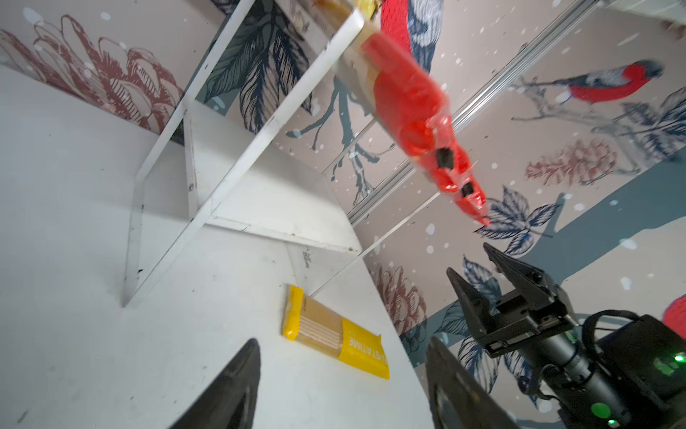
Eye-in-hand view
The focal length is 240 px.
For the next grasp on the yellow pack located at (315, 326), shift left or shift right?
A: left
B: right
A
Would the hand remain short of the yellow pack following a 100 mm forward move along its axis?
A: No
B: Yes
B
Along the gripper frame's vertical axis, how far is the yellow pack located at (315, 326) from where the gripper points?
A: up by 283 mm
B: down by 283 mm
B
